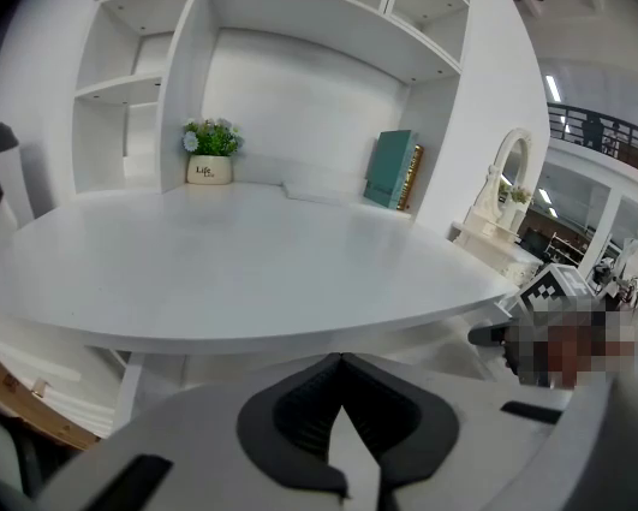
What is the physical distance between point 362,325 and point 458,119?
1055 millimetres

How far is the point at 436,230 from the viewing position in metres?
0.94

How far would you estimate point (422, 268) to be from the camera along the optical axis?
23.5 cm

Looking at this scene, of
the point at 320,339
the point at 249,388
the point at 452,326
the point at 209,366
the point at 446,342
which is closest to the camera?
the point at 249,388

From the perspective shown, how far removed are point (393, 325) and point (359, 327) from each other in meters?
0.04

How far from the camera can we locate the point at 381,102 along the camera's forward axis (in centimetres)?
54.1

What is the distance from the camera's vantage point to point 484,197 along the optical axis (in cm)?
88.1

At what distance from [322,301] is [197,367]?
162 mm

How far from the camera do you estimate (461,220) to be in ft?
3.16

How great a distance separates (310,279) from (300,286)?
0.01m

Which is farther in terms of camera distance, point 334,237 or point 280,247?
point 334,237

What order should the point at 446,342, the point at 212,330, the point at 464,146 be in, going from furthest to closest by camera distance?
1. the point at 464,146
2. the point at 446,342
3. the point at 212,330

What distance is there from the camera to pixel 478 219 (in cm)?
87.6

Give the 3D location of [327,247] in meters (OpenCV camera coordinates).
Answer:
(0.011, -0.011, 0.238)

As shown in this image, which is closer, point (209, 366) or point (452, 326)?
point (209, 366)

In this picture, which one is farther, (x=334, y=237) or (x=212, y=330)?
(x=334, y=237)

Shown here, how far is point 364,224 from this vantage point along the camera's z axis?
1.215 feet

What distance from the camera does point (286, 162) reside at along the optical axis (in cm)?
57.6

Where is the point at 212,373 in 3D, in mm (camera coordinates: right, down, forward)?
(-118, 124, 161)

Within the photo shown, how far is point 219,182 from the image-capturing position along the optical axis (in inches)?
18.21

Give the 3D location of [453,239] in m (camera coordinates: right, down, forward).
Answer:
(0.893, -0.117, 1.028)

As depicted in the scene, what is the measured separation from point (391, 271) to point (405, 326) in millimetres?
79

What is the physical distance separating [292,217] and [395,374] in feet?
0.95
